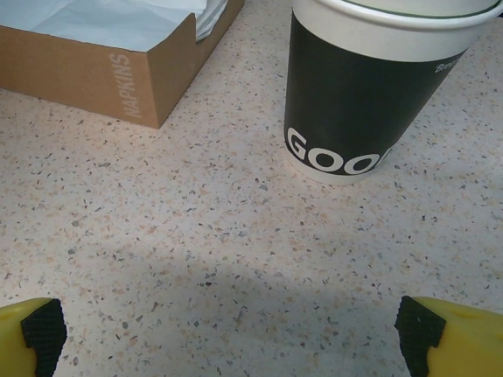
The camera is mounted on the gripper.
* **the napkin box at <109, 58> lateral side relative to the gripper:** Left.
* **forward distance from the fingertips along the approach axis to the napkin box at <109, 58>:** 150 mm.
